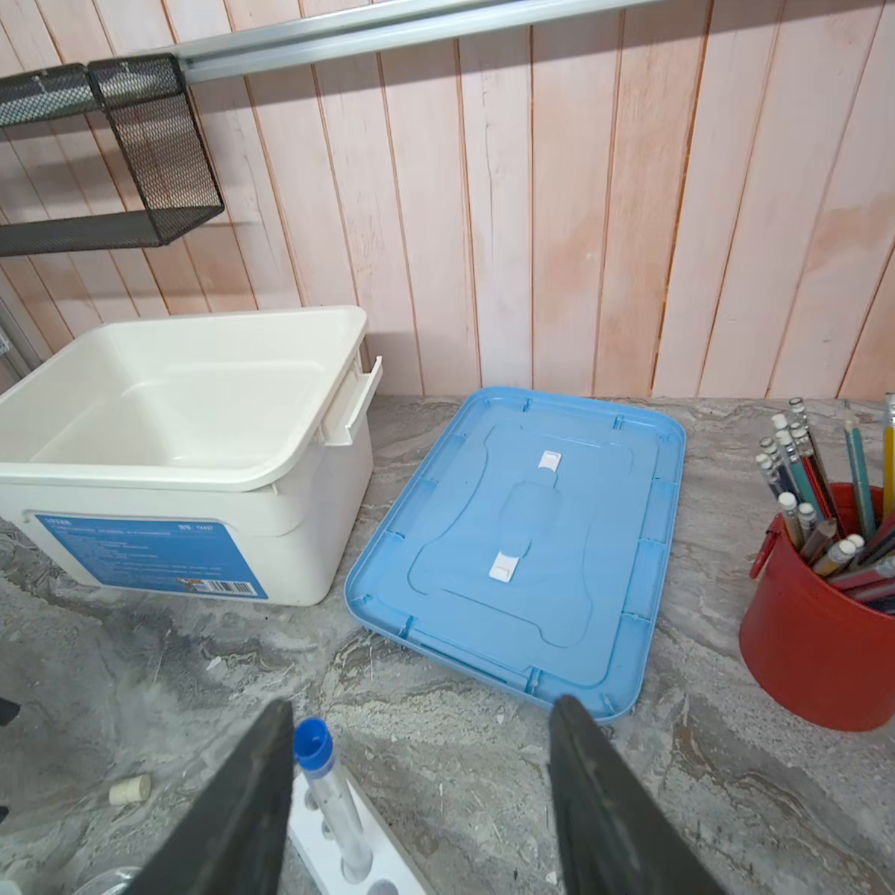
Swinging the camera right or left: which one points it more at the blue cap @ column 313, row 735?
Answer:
left
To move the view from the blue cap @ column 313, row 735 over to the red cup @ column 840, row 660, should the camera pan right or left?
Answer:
right
